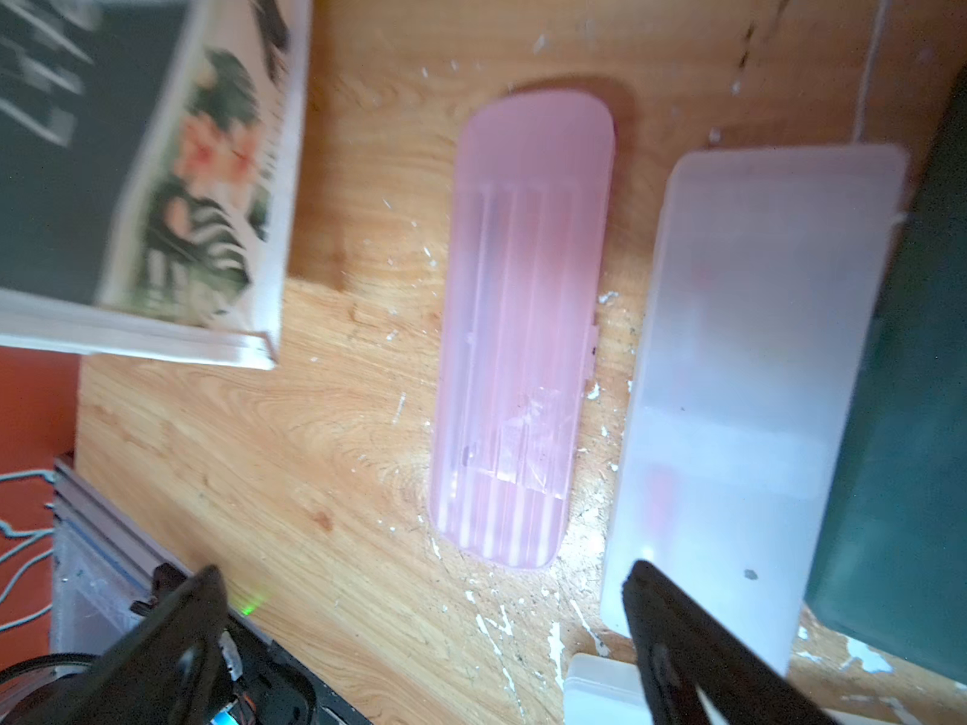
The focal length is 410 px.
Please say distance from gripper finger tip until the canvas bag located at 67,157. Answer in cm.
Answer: My estimate: 18.7 cm.
